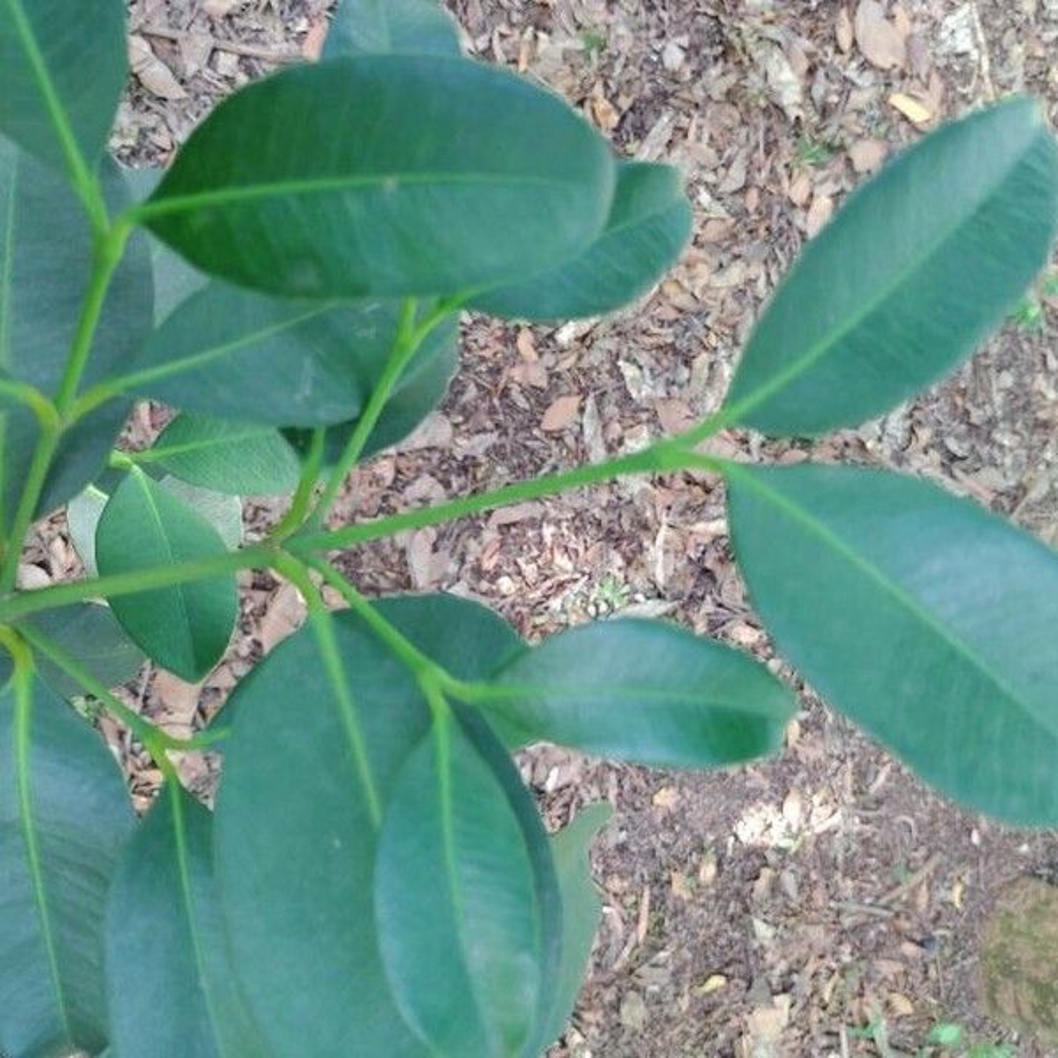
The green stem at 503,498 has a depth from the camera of 514 millimetres.
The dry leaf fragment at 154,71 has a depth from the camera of 1288 millimetres.
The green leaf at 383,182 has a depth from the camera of 431 millimetres.
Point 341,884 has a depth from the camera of 531 millimetres.
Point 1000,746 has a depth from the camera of 473 millimetres.
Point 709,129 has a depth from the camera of 1515 millimetres.
